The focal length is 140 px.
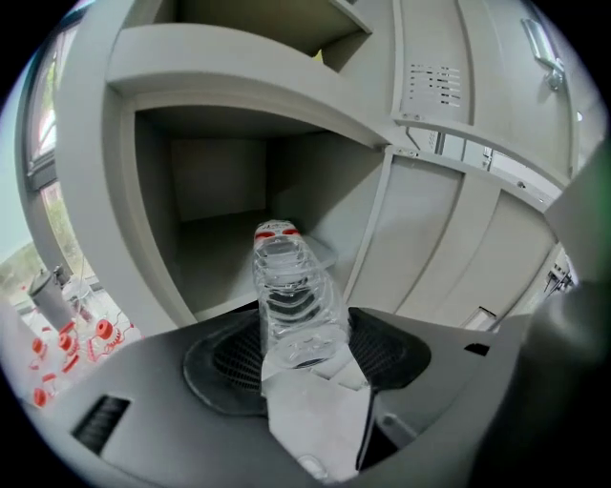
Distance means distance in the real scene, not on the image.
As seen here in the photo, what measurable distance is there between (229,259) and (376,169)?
28.7 cm

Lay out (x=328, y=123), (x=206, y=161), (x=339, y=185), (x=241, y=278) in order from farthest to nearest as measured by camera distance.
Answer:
(x=206, y=161) > (x=339, y=185) > (x=241, y=278) > (x=328, y=123)

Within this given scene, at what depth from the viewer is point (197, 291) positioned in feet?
0.556

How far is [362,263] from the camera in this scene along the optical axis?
0.237 meters

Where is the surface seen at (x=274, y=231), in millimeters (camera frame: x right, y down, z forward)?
(-31, -11, 138)

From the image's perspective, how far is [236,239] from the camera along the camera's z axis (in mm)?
309

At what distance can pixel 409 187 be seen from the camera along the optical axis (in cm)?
15.4

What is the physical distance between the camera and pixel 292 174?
1.138 feet

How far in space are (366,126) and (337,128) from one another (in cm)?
2.8

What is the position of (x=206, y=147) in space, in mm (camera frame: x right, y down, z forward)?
(-279, -268, 314)

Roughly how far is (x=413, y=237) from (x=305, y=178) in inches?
9.77

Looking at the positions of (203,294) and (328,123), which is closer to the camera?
(328,123)

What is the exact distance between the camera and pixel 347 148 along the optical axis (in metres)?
0.215

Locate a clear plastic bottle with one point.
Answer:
(292, 295)

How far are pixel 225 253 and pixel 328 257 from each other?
0.205 m

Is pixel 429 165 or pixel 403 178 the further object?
pixel 403 178

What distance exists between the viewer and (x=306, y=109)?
0.084 m

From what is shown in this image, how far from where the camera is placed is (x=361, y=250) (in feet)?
0.735
